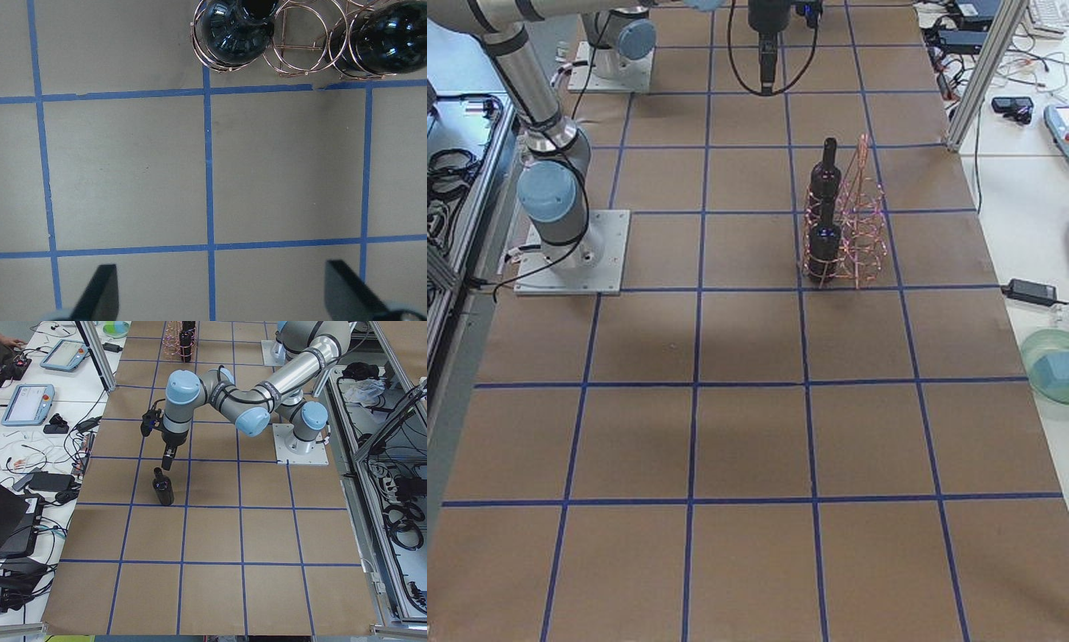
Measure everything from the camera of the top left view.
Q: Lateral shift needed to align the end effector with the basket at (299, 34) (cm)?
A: About 13.6 cm right.
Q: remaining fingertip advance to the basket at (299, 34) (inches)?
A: 13.3 in ahead.
